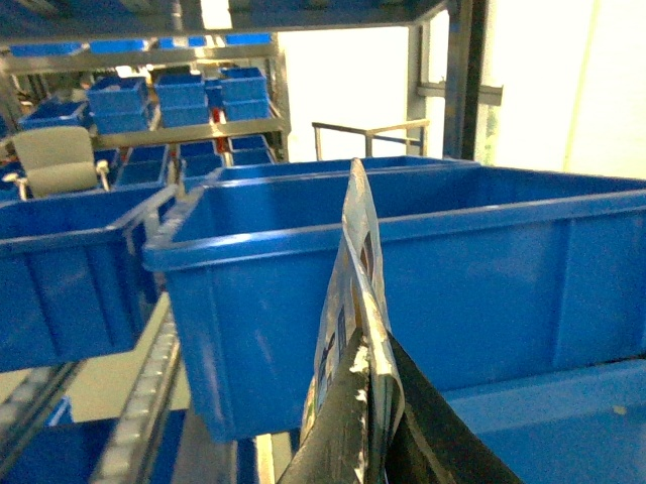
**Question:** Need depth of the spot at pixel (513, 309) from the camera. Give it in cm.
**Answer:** 34.5 cm

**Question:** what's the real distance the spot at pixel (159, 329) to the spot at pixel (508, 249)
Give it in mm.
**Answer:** 501 mm

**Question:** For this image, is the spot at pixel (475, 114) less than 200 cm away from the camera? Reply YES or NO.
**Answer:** YES

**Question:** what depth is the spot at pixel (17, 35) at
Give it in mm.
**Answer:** 708 mm

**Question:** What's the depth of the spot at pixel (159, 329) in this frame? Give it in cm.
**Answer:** 60.6 cm

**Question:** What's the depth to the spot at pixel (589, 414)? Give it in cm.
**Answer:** 34.6 cm

